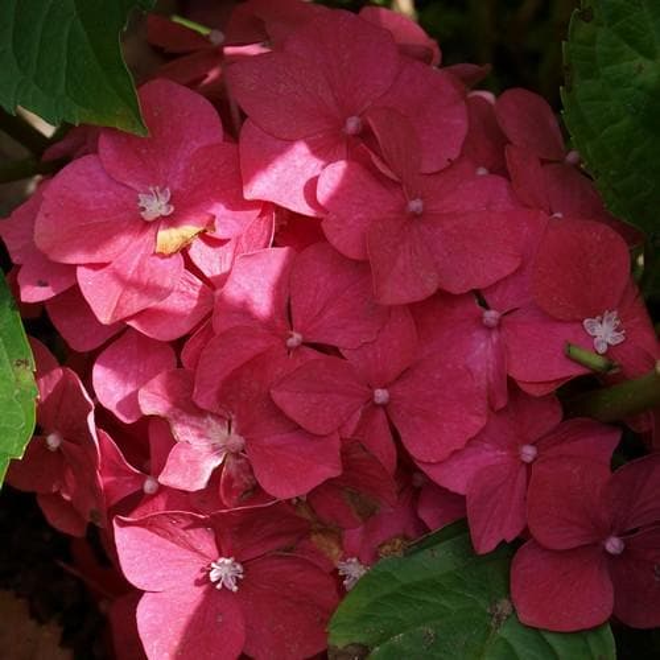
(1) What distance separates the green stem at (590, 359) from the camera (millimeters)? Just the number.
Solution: 292
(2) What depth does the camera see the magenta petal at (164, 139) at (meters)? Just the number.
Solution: 0.314
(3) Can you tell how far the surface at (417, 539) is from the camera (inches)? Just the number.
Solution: 11.9
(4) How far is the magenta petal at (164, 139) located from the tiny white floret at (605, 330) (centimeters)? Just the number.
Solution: 8.9
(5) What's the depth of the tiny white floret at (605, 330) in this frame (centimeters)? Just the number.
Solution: 30.1
